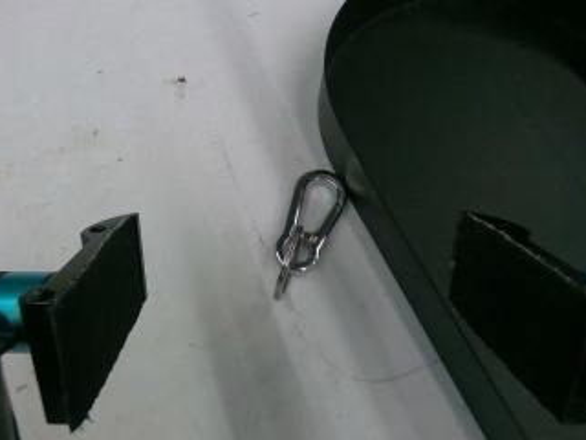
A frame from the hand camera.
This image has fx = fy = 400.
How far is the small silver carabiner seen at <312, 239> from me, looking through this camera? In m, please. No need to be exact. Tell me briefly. The camera is separated from the small silver carabiner seen at <312, 239> by 0.17 m.
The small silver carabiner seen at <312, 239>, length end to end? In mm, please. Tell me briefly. At full length, the small silver carabiner seen at <312, 239> measures close to 46 mm.
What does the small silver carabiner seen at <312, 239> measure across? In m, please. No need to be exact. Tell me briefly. The estimated width of the small silver carabiner seen at <312, 239> is 0.02 m.
